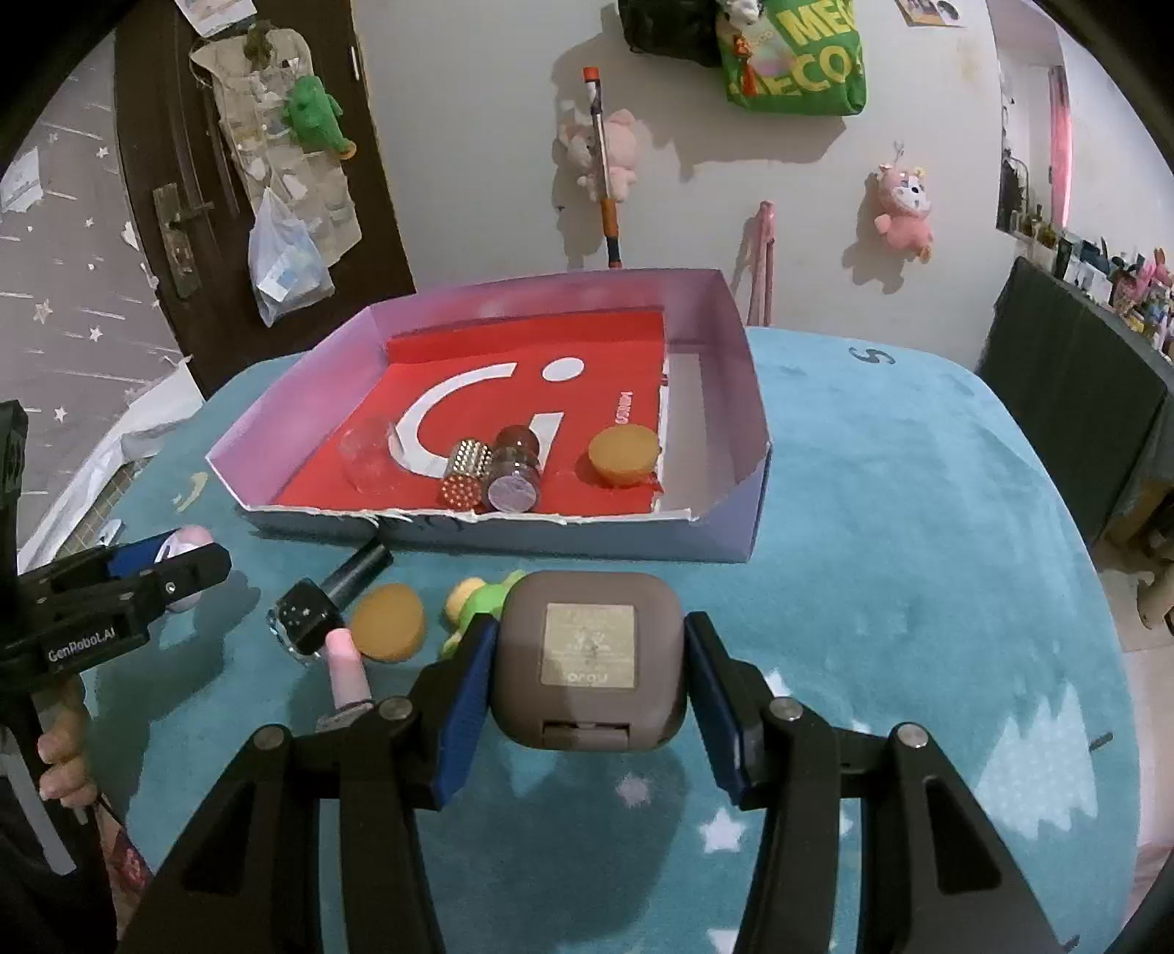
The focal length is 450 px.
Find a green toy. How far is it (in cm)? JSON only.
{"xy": [470, 597], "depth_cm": 16.0}
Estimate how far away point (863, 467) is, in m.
0.23
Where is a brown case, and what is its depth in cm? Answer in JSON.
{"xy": [588, 664], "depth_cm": 10.4}
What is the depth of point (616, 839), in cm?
12.2
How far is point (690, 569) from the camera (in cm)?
19.8
